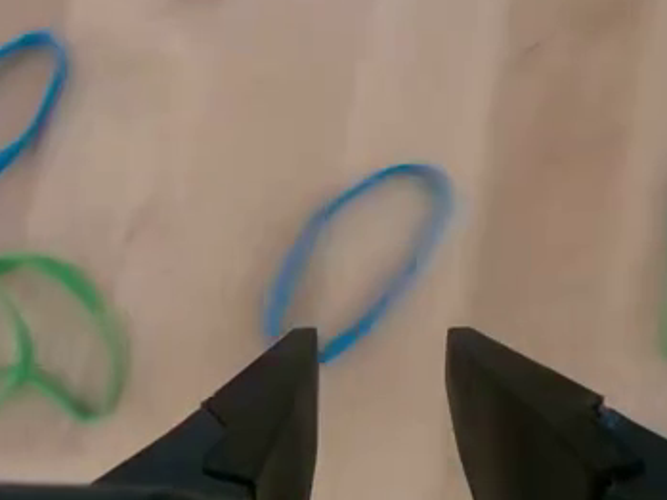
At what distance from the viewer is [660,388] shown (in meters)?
0.201

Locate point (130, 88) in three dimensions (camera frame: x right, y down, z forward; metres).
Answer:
(-0.064, -0.051, 0.196)

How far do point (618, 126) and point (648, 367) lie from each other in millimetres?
80

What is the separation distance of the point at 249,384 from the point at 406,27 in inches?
6.19

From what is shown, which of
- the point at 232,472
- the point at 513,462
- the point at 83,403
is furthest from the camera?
the point at 83,403

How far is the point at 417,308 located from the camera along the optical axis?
0.647 feet

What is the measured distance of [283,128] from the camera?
0.199 m

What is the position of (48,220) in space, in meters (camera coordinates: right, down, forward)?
(-0.088, -0.009, 0.191)

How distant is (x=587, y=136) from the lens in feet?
0.675

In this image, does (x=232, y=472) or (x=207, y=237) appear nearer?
(x=232, y=472)

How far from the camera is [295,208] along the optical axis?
0.197 metres

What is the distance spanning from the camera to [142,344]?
190 mm

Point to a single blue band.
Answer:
(356,260)

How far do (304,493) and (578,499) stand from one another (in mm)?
39

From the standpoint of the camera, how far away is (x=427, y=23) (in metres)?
0.205

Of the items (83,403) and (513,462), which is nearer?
(513,462)

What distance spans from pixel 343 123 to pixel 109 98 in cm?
7.4

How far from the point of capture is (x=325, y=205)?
0.198 meters
